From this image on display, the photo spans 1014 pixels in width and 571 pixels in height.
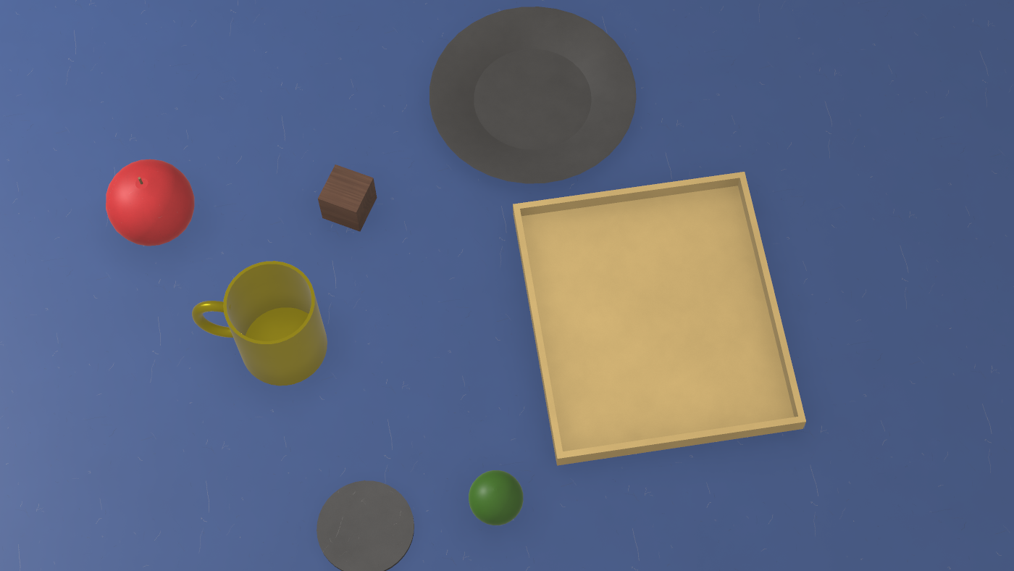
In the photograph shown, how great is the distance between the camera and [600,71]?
164.8 cm

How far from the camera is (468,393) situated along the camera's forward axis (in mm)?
1510

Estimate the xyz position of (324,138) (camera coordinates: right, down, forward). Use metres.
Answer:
(-0.185, -0.149, 1.629)

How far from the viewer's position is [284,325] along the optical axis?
5.043 feet

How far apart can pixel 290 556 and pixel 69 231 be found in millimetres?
406

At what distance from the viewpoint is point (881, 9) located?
1688 mm

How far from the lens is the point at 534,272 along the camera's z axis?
155.9cm

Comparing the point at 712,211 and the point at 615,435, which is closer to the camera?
the point at 615,435

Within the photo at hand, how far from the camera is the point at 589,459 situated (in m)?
1.478

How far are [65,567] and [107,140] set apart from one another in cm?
44.3

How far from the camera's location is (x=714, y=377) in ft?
4.955

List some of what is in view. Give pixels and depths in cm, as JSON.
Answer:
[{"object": "coaster", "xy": [365, 527], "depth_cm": 145.2}, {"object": "mug", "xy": [270, 316], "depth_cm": 154.1}]

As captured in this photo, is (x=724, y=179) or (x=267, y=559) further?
(x=724, y=179)

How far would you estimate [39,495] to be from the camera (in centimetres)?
147.2

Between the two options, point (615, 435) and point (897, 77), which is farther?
point (897, 77)

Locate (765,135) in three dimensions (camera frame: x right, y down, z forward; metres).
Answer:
(0.261, -0.151, 1.625)

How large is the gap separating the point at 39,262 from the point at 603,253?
0.552 m

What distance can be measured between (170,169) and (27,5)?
30.9cm
